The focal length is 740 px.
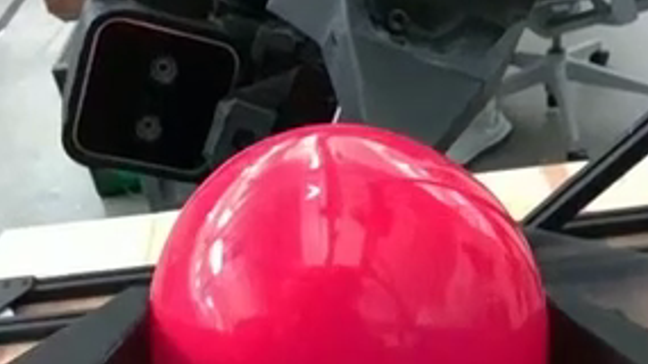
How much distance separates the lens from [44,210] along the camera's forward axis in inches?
100.96

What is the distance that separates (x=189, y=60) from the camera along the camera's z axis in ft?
0.77

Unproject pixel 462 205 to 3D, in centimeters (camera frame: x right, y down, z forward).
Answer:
(1.8, 0.3, 10.0)

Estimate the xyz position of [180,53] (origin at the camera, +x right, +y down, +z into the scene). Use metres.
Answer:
(-0.046, -0.041, 0.234)

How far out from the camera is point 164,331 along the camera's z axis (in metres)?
0.10

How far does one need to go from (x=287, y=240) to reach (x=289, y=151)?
1.5 cm

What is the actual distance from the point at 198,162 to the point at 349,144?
0.500 feet

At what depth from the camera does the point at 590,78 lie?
8.141 feet

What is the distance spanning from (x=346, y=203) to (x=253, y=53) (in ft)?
0.51

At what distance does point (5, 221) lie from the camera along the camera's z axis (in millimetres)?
2529

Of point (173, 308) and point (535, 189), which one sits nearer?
point (173, 308)

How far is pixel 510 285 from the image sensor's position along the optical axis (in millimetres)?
97

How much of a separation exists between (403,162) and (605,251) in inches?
22.35

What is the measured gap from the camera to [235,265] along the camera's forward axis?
92mm

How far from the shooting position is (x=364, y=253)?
0.299 feet

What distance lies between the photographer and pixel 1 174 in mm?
2786

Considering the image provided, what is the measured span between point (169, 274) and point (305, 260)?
2.0 cm

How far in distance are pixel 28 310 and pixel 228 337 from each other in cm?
72.8

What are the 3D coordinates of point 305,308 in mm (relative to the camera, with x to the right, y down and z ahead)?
(-2, 15, 89)

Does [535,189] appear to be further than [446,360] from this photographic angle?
Yes
